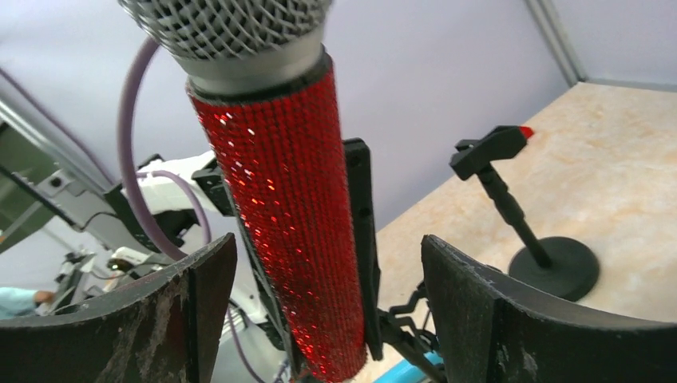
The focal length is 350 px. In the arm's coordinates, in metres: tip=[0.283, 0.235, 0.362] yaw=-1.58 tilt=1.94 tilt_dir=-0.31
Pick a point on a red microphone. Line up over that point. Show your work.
Red microphone: pixel (245, 47)
Going straight down, the gripper lands at: (361, 278)
Gap right in the image ≈ 0.032 m, ignoring height (the point only appears left of the landing spot because of the viewpoint)
Gap up in the image ≈ -0.051 m, ignoring height (the point only appears above the landing spot because of the viewpoint)
Image right, in the arm's axes = (cos(yaw), sin(yaw)) = (cos(-1.58), sin(-1.58)) = (-0.009, -1.000)
Image up, in the arm's axes = (-sin(yaw), cos(yaw)) = (1.000, -0.009)
Move = gap right × image right + gap up × image up = 0.032 × (-0.009, -1.000) + (-0.051) × (1.000, -0.009) = (-0.051, -0.032) m
New position = tip + move = (0.283, 0.235) + (-0.051, -0.032) = (0.232, 0.203) m
Distance to move = √((-0.051)² + (-0.032)²) = 0.060 m
Already lined up (within 0.02 m)? 0.060 ≥ 0.02, so no
